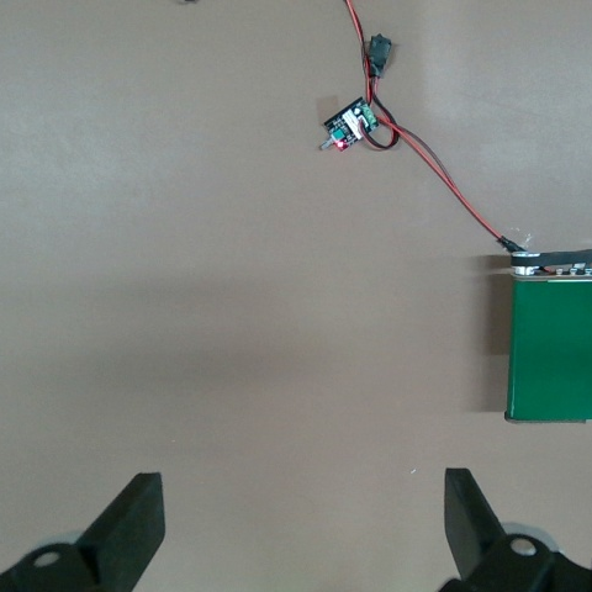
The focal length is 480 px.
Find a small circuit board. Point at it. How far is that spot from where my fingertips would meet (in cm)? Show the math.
Where the fingertips would meet: at (307, 482), depth ≈ 16.4 cm
Small circuit board: at (355, 120), depth ≈ 50.3 cm
Forward = object depth - fingertip depth = 50.3 - 16.4 = 33.9 cm
Right of the fingertips ≈ 3.0 cm
Down from the fingertips ≈ -25.3 cm
Straight-line distance = sqrt(forward^2 + right^2 + down^2) = sqrt(33.9^2 + 3.0^2 + (-25.3)^2) = 42.4 cm
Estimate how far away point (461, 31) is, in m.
0.490
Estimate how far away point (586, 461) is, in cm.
58.4
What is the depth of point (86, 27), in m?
0.505
